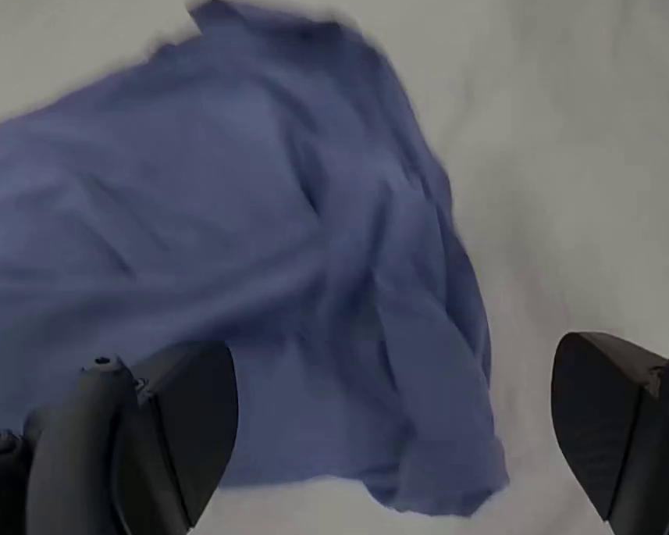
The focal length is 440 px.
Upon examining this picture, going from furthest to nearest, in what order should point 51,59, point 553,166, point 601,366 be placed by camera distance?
point 51,59 > point 553,166 > point 601,366

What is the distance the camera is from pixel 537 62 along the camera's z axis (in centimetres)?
26.8

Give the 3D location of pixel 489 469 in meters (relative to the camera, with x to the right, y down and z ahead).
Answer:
(0.062, 0.091, 0.177)

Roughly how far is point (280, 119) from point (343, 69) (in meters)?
0.059

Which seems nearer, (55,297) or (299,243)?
(299,243)

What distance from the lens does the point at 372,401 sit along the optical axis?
21.1 centimetres

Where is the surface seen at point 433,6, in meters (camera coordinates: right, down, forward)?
(0.080, -0.216, 0.317)

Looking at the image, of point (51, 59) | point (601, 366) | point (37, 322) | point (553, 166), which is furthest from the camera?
point (51, 59)

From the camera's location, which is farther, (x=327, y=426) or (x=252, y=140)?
(x=252, y=140)

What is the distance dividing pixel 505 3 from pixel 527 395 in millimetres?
300

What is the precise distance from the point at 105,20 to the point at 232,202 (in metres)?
0.388

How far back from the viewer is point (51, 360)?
259 millimetres

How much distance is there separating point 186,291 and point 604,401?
224mm

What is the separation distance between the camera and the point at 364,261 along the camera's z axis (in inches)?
9.17

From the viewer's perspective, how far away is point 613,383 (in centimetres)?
8.2

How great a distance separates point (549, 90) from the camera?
25.8 cm

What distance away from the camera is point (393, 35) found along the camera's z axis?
316 millimetres

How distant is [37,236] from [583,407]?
36.9cm

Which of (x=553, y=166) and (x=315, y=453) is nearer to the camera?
(x=315, y=453)

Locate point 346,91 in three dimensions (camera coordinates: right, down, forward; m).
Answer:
(0.007, -0.117, 0.281)

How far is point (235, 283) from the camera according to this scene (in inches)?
9.78

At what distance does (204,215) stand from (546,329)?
212 mm

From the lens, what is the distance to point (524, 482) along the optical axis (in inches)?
7.31
